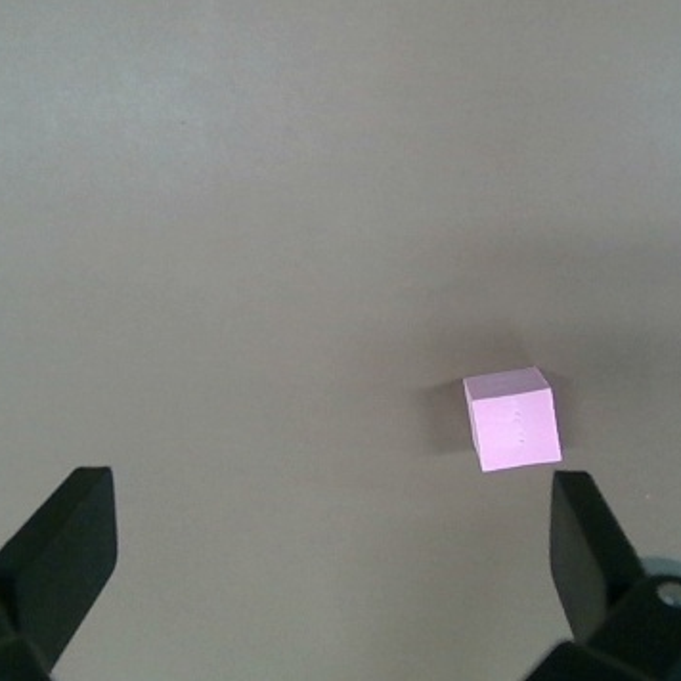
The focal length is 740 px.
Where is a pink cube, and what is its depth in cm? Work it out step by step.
Position in the image: (511, 408)
Edge pixels: (505, 371), (519, 466)
Size in pixels = sqrt((519 - 505)^2 + (466 - 371)^2) = 96 px
Actual size: about 7.6 cm
Distance = focal length * actual size / size in pixels = 740 * 7.6 / 96 = 58.6 cm
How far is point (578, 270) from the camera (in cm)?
62.8
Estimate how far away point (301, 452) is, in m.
0.636
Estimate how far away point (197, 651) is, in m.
0.651
